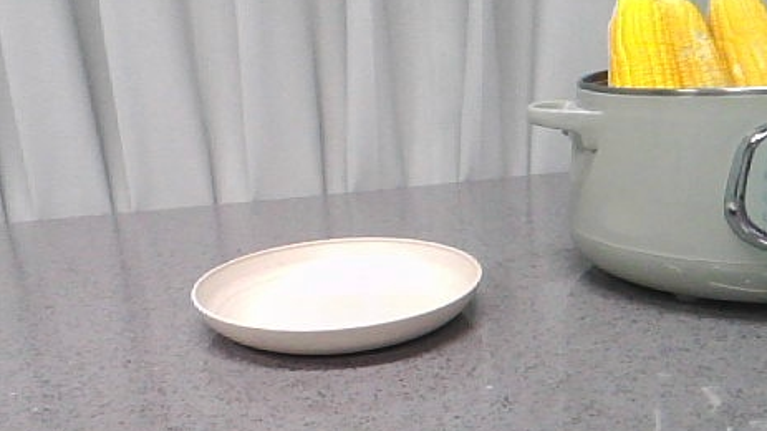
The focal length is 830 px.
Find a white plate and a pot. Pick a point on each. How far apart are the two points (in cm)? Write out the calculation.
White plate: pixel (345, 294), depth ≈ 59.3 cm
Pot: pixel (731, 194), depth ≈ 46.7 cm
Difference across the image ≈ 21.9 cm
Depth difference = 59.3 - 46.7 = 12.6 cm
Distance = √(difference across the image² + depth difference²) = √(21.9² + 12.6²) = 25.3 cm
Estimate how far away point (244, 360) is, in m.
0.509
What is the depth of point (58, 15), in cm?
89.4
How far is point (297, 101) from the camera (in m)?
0.940
